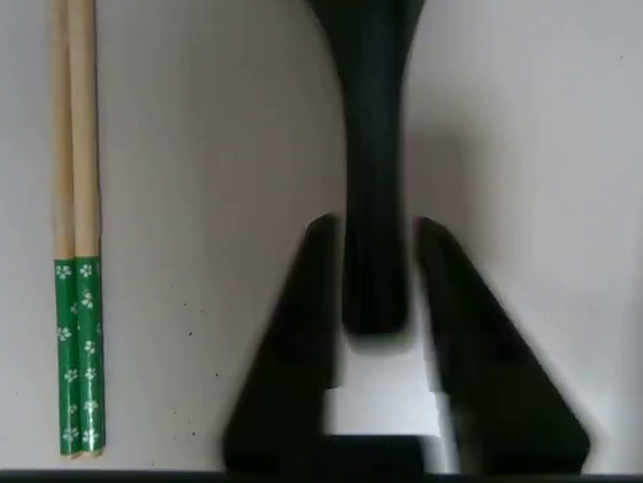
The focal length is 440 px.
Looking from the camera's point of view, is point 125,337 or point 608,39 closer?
point 608,39

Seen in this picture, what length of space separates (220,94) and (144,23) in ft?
0.120

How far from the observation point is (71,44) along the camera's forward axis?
0.539 ft

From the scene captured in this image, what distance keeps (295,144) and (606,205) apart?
12.0 cm

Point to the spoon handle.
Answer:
(375, 134)

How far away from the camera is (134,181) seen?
17.7 cm

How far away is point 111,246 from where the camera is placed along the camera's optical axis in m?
0.183

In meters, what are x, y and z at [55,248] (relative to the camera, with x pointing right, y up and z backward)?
(-0.107, -0.003, -0.181)

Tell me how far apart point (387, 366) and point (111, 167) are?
0.133 m

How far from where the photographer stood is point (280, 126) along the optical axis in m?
0.167

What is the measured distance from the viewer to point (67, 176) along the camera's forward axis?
6.90 inches

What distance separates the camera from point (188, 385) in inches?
7.69

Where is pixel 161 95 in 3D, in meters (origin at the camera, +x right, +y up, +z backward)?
(-0.060, 0.055, -0.169)

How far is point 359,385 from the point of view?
6.66 inches

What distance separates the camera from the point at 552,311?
17.0 centimetres

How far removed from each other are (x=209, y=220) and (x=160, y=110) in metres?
0.046
